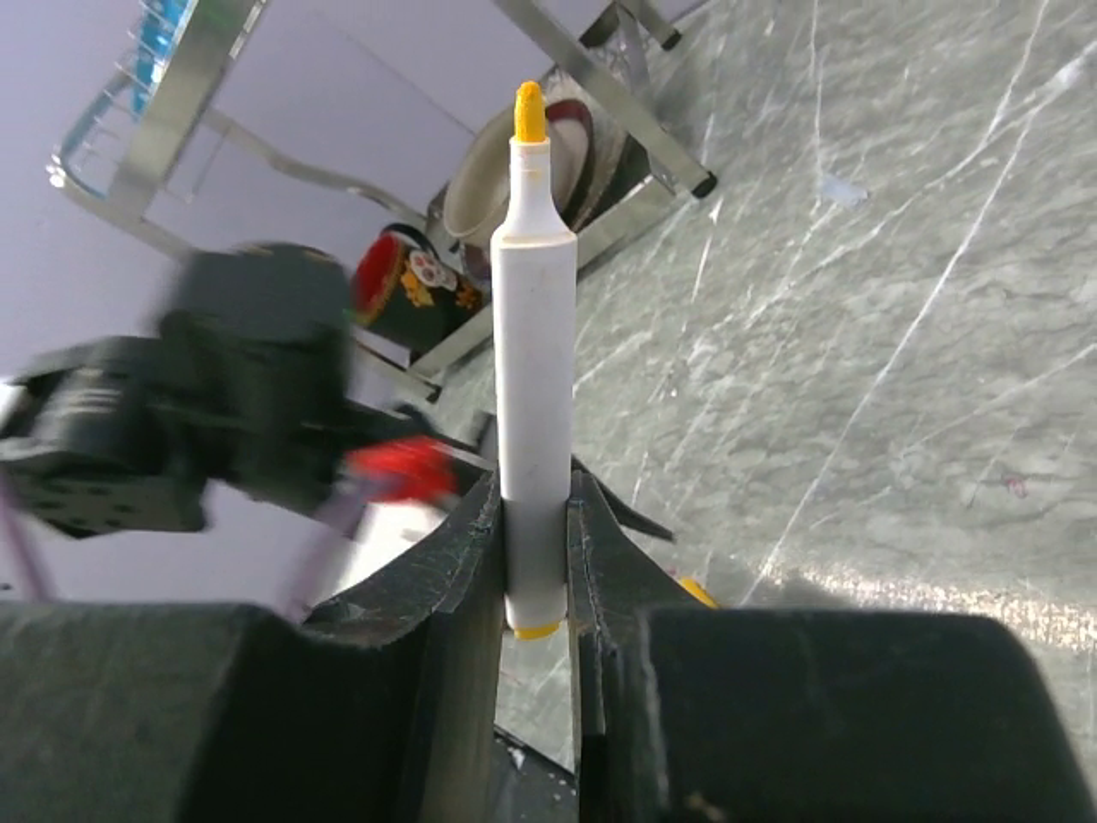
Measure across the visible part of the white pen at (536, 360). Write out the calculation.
True span ≈ 1.3 cm
Edges: (496, 360), (573, 360)
Span in the image = 573 - 496 = 77 px
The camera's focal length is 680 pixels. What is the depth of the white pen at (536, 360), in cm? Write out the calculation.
Depth = focal length · true span / span in the image = 680 · 1.3 / 77 = 11.5 cm
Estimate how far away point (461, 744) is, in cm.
7.5
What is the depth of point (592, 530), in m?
0.107
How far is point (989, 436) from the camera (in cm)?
30.8
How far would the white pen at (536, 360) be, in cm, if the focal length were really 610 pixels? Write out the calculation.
Depth = focal length · true span / span in the image = 610 · 1.3 / 77 = 10.3 cm
